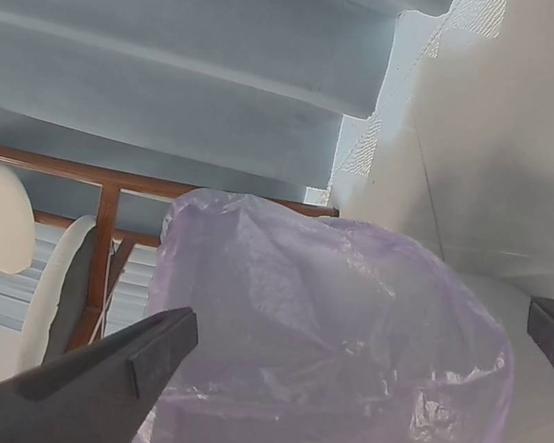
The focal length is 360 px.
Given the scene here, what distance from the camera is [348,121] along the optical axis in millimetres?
595

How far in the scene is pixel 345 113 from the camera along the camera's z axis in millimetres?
494

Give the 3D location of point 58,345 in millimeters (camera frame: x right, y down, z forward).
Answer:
(-318, 188, 507)

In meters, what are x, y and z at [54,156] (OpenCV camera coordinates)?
(-0.395, -0.095, 0.605)

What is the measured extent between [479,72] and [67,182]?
2.799 ft

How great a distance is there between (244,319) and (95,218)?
0.571m

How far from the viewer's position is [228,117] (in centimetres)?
58.4

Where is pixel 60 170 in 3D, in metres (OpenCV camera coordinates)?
(-0.360, -0.068, 0.572)

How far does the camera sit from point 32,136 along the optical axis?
1.885ft

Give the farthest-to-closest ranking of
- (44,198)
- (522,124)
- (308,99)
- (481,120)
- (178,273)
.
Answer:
(44,198) > (308,99) > (481,120) > (522,124) > (178,273)

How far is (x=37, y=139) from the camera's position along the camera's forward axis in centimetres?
58.0

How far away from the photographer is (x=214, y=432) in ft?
0.358

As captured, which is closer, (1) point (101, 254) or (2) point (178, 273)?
(2) point (178, 273)

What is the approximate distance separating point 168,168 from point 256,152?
0.498ft

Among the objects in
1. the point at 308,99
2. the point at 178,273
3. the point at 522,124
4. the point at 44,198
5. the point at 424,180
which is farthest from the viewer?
the point at 44,198

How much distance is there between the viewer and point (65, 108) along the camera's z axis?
54.5cm

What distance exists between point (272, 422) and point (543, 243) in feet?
0.756

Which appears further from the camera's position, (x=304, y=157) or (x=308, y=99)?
(x=304, y=157)

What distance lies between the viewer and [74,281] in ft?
1.784

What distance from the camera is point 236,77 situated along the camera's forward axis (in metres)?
0.456

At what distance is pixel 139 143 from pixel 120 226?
34.4cm

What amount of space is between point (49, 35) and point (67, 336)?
45.4 centimetres

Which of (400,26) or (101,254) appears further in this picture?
(101,254)
